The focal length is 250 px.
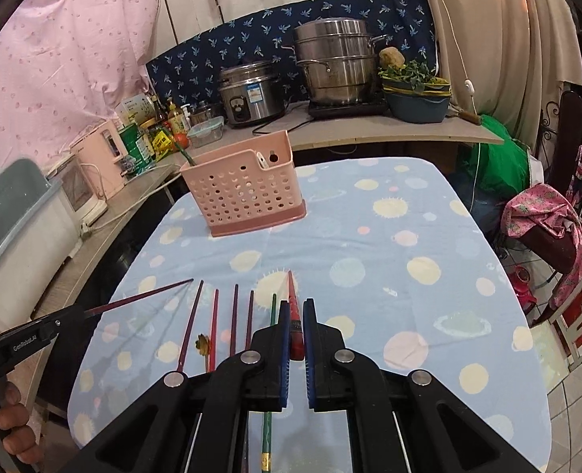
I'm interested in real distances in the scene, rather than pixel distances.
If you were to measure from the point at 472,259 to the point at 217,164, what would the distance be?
39.4cm

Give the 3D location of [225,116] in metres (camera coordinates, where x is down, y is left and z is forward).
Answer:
(-0.569, 0.312, 1.051)

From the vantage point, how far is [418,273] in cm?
28.1

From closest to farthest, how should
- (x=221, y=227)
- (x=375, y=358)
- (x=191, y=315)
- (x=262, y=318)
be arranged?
(x=375, y=358)
(x=262, y=318)
(x=191, y=315)
(x=221, y=227)

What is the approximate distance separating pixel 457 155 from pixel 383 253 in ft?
2.291

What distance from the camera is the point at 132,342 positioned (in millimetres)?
299

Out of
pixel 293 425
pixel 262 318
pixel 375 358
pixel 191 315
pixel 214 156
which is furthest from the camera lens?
pixel 214 156

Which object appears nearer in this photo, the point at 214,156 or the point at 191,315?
the point at 191,315

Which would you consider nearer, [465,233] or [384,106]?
[465,233]

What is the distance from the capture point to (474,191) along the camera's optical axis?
749mm

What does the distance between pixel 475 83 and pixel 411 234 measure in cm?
98.5

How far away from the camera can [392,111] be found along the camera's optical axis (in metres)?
0.692

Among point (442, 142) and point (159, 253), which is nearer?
point (159, 253)

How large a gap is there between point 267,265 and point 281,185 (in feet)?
0.422

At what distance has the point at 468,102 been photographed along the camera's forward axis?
0.741 metres

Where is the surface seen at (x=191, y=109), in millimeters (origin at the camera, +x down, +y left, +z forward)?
(-672, 525, 1108)

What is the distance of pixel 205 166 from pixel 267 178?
0.326 feet

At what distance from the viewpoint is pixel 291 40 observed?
33.43 inches

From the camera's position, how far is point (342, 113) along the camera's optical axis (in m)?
0.743

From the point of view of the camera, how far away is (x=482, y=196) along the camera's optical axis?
29.29 inches

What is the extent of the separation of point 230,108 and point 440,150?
77.0 cm

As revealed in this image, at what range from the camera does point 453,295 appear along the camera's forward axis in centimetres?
24.3

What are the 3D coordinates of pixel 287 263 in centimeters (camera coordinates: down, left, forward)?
(3.9, 0.6, 35.0)
